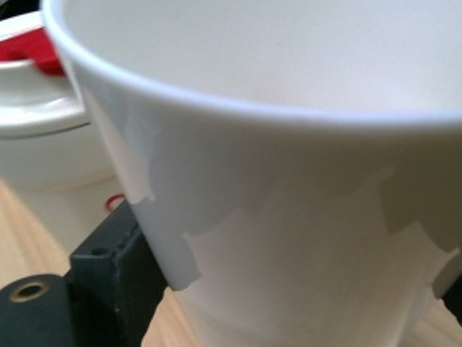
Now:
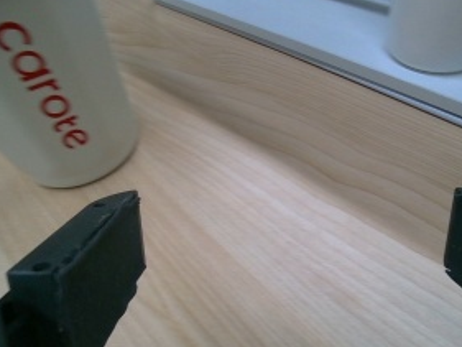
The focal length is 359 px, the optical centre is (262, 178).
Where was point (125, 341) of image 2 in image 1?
out of view
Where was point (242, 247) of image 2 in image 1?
out of view
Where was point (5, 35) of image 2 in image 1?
[113, 200]
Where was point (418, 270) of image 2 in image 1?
out of view
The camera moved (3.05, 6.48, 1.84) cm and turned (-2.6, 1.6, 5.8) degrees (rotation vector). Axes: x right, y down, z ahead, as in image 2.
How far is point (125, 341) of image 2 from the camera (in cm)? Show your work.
In image 1: out of view, so can't triangulate
Estimated depth ≈ 14.6 cm
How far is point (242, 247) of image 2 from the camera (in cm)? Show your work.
In image 1: out of view, so can't triangulate
Estimated depth ≈ 17.3 cm
